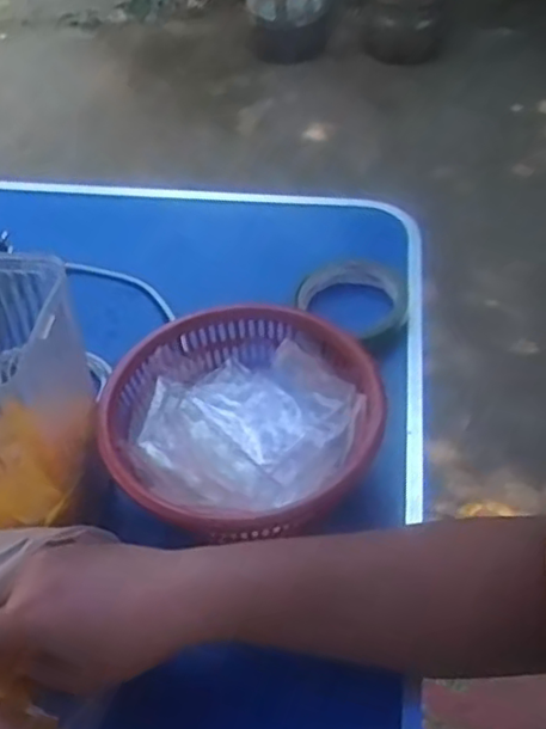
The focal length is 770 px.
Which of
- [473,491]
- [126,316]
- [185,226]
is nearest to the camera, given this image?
[126,316]

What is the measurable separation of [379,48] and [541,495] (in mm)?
1450

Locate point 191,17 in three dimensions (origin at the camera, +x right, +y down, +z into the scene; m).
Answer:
(-0.242, -1.023, 2.343)

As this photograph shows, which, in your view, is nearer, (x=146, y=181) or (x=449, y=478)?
(x=449, y=478)

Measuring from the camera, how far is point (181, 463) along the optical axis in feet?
1.611

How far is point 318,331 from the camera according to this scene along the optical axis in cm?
52.9

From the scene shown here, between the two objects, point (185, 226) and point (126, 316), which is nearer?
point (126, 316)

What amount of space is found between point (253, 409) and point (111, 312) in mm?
189

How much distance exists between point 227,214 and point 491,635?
1.493 feet

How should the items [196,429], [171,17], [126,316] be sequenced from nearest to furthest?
[196,429] < [126,316] < [171,17]

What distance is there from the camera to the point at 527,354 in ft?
4.851

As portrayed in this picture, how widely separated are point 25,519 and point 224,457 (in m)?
0.131

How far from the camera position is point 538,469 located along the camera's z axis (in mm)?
1292

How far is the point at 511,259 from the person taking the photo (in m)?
1.643

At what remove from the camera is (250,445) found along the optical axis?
507 mm

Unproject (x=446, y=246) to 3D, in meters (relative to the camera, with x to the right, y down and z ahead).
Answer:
(0.370, -0.249, 1.678)

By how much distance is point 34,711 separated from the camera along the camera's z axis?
0.422 m

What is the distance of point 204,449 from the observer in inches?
19.73

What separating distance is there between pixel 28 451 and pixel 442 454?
0.975 metres

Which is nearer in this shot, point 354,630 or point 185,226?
point 354,630

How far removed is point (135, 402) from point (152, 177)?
2.024m

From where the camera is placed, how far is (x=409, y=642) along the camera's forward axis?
397 millimetres

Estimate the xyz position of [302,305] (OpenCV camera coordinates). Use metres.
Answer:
(0.024, -0.047, 0.622)
